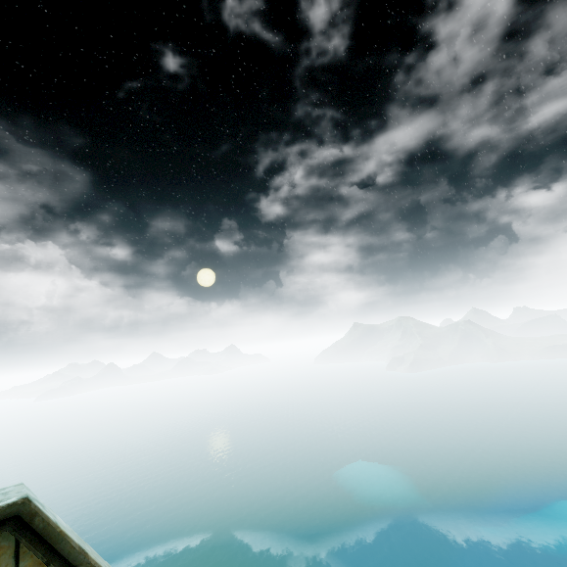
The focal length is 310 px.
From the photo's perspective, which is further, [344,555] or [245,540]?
[245,540]

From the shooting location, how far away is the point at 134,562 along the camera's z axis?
6995 centimetres

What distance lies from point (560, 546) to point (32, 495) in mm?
84473

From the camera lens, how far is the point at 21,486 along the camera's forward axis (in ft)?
14.2

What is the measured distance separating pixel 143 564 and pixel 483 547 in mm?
70596

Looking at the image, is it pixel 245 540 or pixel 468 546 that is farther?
pixel 245 540

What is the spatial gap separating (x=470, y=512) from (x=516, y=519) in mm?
10656

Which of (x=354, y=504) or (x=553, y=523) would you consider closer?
(x=553, y=523)

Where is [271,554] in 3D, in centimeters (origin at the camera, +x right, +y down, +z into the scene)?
(-294, 6120, 7014)

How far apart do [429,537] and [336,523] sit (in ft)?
72.1

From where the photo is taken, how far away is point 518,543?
5869cm

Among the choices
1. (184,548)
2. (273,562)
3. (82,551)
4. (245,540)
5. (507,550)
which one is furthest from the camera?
(245,540)

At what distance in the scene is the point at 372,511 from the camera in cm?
7521

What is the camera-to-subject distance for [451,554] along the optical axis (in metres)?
61.2

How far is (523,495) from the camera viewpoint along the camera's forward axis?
76941 millimetres

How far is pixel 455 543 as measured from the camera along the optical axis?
6292 centimetres

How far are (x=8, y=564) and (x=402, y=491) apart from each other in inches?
3747

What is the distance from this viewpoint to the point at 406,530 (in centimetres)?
6984

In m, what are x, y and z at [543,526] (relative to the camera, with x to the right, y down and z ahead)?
(48.53, 46.00, 60.58)

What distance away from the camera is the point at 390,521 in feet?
238

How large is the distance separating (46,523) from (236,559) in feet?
284

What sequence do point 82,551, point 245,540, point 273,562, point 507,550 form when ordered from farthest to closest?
point 245,540 > point 273,562 > point 507,550 > point 82,551

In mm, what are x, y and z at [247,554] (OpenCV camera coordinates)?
(-8406, 61090, 69828)
